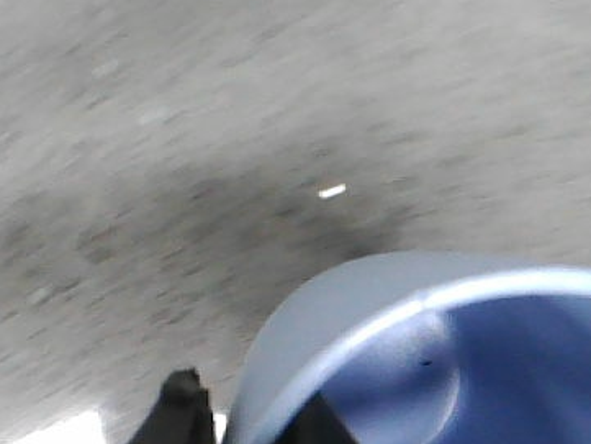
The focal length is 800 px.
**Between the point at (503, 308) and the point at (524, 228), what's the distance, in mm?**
71 mm

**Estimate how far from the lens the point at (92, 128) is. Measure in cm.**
21.7 cm

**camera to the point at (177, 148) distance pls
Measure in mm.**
220 mm

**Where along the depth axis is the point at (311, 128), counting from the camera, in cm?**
22.6 cm

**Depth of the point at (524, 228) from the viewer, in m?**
0.235 m

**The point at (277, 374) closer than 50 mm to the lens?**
no

